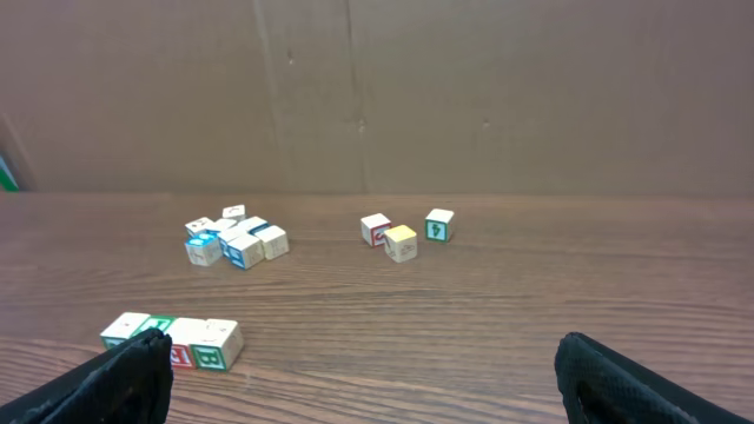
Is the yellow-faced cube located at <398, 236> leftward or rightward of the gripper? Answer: right
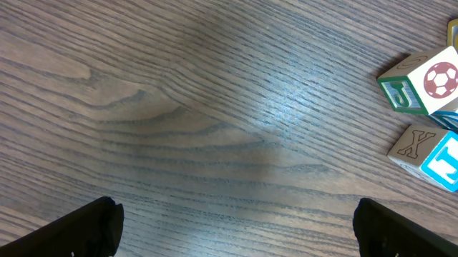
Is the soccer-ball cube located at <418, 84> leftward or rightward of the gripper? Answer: right
